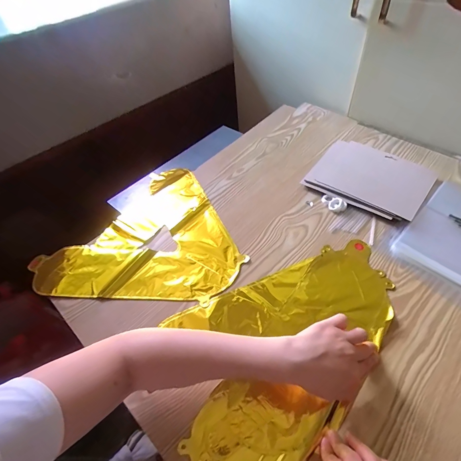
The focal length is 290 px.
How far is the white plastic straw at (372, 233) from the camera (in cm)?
53.4
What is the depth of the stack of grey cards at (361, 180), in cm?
60.7
